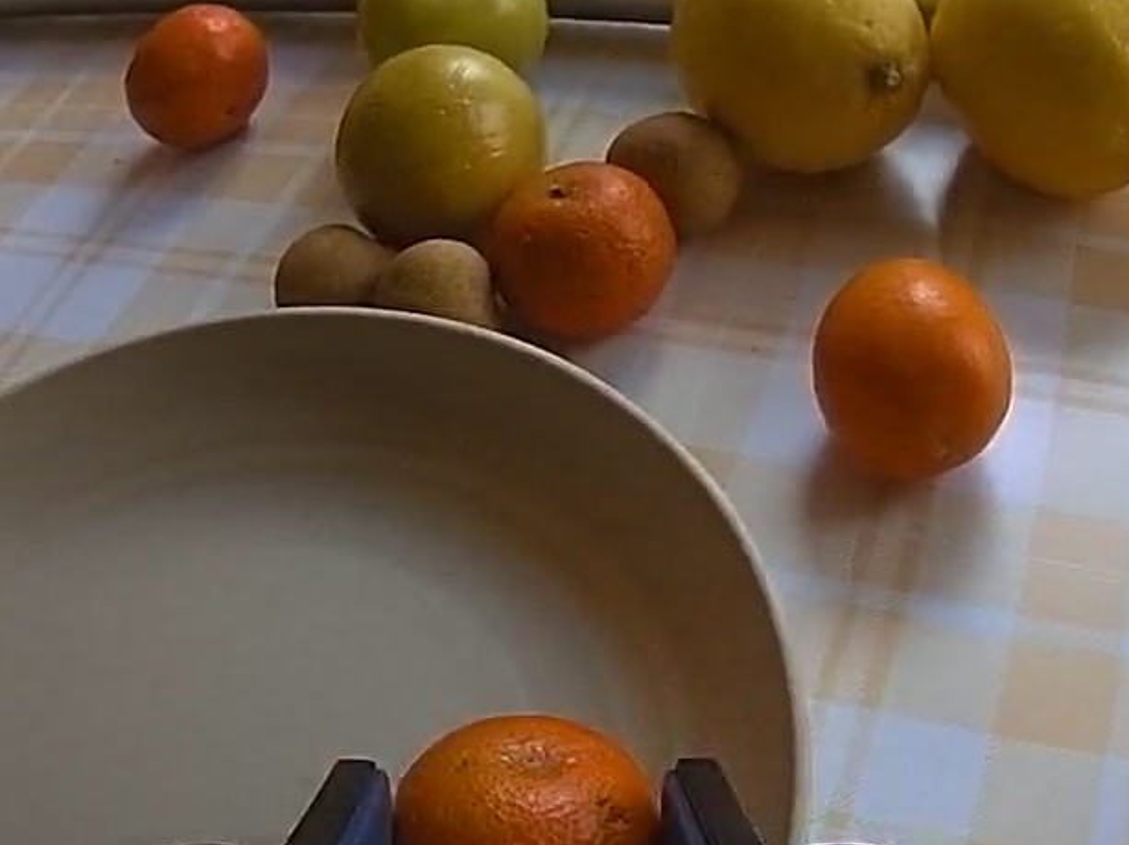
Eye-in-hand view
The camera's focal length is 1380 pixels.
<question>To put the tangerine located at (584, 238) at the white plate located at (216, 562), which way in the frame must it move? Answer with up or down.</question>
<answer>down</answer>
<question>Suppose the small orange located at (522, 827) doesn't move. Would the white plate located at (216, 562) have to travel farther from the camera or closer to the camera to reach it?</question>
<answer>closer</answer>
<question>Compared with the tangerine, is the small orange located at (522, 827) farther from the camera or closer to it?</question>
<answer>closer</answer>
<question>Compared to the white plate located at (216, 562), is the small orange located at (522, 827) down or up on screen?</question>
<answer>down</answer>
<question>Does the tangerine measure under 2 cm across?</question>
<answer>No</answer>
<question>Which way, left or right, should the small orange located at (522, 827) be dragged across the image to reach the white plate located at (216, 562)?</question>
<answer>left</answer>
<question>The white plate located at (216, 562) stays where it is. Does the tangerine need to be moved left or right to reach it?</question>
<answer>left</answer>
